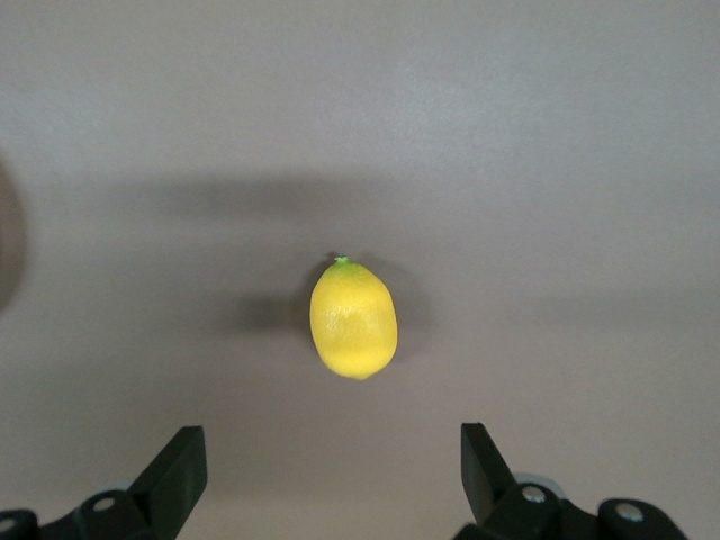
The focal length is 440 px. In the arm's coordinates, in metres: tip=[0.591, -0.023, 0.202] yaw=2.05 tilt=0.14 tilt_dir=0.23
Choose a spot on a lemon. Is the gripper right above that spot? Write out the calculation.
Lemon: pixel (353, 323)
Spot straight below the gripper: (352, 305)
Gap right in the image ≈ 0.001 m
Gap up in the image ≈ -0.012 m
Image right, in the arm's axes = (cos(yaw), sin(yaw)) = (cos(2.05), sin(2.05)) = (-0.461, 0.887)
Image up, in the arm's axes = (-sin(yaw), cos(yaw)) = (-0.887, -0.461)
Move = gap right × image right + gap up × image up = 0.001 × (-0.461, 0.887) + (-0.012) × (-0.887, -0.461) = (0.010, 0.006) m
Goal = tip + move = (0.591, -0.023) + (0.010, 0.006) = (0.601, -0.017) m
Length of the move = √(0.010² + 0.006²) = 0.012 m
Lined up (within 0.02 m)? 0.012 < 0.02, so yes
